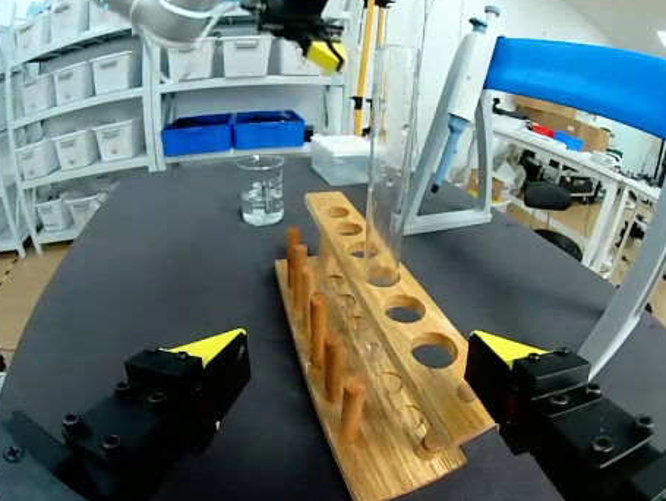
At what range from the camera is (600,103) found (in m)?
0.154

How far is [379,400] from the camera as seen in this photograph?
18.0cm

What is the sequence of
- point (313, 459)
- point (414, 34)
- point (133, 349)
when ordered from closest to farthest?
point (313, 459), point (133, 349), point (414, 34)

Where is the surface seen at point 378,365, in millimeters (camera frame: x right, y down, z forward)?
(30, 81, 205)

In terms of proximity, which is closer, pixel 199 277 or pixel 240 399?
pixel 240 399

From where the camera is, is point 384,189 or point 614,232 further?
point 614,232

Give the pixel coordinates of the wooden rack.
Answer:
(378,353)

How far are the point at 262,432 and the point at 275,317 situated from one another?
0.112 meters

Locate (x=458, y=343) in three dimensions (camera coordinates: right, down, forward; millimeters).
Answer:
(58, 44, 131)

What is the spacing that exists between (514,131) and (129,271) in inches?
83.60

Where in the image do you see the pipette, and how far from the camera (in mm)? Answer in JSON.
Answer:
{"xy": [463, 103], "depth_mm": 274}

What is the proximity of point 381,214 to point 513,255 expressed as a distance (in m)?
0.290

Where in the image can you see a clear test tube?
[393,161]

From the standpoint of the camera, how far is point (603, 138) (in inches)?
86.95

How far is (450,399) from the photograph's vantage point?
0.350 feet

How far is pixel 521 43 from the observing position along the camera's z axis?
0.218 metres

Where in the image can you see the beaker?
[259, 188]

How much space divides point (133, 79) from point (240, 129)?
802 mm

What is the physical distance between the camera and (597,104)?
15.7cm

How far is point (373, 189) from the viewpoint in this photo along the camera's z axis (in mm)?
151

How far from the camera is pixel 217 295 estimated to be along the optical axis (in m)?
0.286
